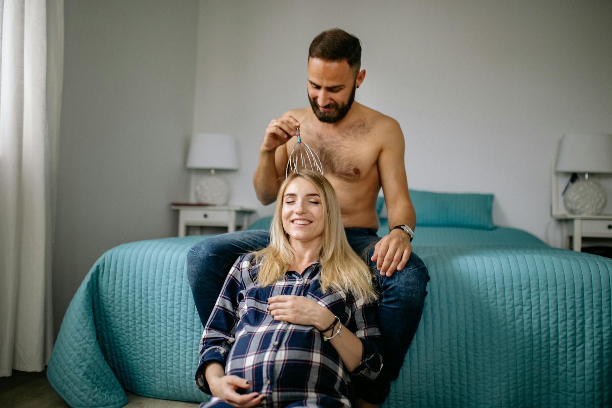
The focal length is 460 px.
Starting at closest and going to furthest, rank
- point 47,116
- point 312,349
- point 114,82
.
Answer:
1. point 312,349
2. point 47,116
3. point 114,82

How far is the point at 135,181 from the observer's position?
3.01 metres

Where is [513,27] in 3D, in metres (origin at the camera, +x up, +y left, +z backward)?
(1.30, -1.53, -3.39)

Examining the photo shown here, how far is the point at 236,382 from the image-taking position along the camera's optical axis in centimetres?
106

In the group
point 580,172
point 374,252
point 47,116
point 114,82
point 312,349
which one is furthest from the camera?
point 580,172

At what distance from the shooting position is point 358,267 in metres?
1.28

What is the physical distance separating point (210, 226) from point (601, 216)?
9.17 feet

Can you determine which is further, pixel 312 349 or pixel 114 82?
pixel 114 82

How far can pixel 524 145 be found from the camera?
3.36m

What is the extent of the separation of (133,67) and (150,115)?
1.20ft

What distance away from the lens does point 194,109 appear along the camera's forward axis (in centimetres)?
387

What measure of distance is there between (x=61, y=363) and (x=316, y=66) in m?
1.30

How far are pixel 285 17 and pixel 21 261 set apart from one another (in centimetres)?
279

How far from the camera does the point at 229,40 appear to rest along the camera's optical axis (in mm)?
3822

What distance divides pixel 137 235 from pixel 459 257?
2.26 meters

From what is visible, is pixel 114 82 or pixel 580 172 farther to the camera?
pixel 580 172

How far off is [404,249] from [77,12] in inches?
82.8

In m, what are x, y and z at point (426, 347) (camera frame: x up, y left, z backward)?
(-0.41, -0.35, -1.33)

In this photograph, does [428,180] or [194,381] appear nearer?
[194,381]

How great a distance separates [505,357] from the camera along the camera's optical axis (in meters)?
1.31

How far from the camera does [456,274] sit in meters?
1.37

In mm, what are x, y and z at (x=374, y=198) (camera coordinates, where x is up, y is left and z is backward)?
(22, -264, -1790)

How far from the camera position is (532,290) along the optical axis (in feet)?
4.33
